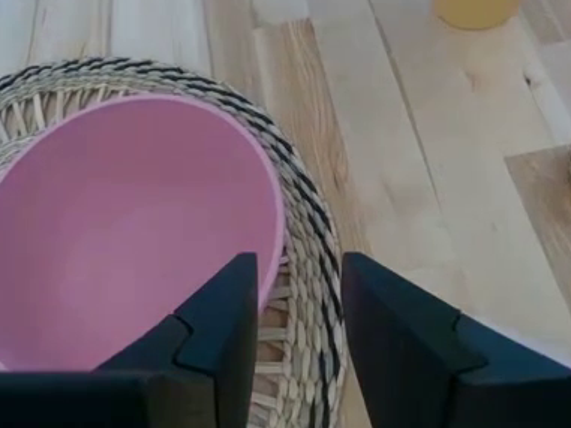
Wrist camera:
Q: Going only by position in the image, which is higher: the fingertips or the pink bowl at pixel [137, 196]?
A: the pink bowl at pixel [137, 196]
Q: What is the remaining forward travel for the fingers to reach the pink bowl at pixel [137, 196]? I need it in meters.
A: 0.167
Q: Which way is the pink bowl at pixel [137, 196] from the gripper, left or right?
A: left
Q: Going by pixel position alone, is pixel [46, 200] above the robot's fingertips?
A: yes
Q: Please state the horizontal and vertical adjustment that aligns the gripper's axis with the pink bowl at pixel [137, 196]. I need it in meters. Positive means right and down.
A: (-0.081, 0.043)
